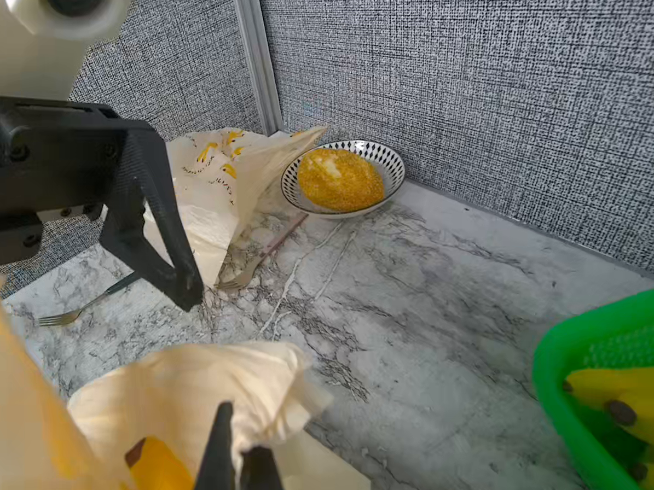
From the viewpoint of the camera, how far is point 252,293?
0.545 metres

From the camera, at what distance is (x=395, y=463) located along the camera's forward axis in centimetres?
38.4

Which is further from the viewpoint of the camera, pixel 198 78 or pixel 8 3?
pixel 198 78

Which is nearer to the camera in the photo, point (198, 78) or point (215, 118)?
point (198, 78)

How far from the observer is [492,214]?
2.002 ft

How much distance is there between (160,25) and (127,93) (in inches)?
5.71

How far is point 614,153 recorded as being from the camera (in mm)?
495

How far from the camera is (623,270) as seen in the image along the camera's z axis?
513 millimetres

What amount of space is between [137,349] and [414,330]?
1.214ft

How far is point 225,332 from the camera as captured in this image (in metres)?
0.498

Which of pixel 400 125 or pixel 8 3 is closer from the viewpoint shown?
pixel 8 3

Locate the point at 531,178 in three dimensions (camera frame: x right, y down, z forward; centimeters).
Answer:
(26.8, -8.9, 57.7)

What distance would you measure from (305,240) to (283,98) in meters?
0.441

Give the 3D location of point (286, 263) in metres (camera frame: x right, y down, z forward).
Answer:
(-0.067, 0.025, 0.579)

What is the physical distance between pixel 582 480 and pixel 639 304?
14.2cm

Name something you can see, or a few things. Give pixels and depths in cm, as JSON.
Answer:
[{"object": "patterned bowl", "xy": [391, 164], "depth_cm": 67.8}]

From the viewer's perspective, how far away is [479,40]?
52.3cm

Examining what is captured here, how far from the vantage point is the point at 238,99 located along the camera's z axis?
0.859m
